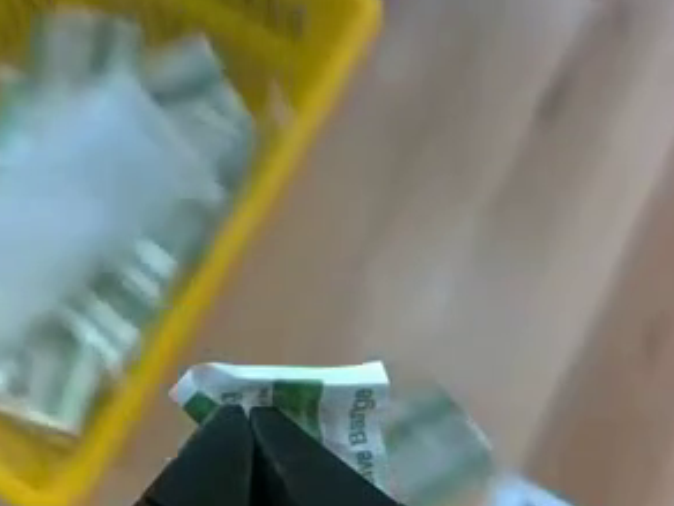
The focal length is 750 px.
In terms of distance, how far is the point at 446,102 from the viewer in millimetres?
259

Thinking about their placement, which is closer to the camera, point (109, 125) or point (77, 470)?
point (77, 470)

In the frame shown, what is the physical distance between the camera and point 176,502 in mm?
71

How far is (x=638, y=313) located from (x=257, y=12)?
5.68 inches

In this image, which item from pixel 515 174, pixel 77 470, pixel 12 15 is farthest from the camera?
pixel 515 174

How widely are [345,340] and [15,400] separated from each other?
0.10 metres

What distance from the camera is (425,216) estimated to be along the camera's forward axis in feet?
0.81

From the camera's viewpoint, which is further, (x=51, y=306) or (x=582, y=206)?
(x=582, y=206)

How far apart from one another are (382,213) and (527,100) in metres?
0.06

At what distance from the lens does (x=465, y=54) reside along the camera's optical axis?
0.27m

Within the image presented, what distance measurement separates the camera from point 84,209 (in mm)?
174

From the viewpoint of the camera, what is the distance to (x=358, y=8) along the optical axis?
198 mm

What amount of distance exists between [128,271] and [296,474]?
0.11m

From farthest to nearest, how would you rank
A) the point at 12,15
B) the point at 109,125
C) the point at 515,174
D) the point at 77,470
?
the point at 515,174 > the point at 12,15 > the point at 109,125 > the point at 77,470

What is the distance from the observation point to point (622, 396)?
0.24 metres

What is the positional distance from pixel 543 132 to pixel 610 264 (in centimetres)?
4.7

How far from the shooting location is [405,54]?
263 millimetres

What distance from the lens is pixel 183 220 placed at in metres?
0.18

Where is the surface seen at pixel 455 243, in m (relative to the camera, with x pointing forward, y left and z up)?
(0.244, -0.035, 0.002)

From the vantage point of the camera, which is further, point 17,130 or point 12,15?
point 12,15

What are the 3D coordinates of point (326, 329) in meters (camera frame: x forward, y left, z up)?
(0.228, 0.004, -0.023)

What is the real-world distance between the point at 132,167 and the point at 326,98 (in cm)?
5.0

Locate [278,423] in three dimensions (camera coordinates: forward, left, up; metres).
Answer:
(0.099, 0.008, -0.023)
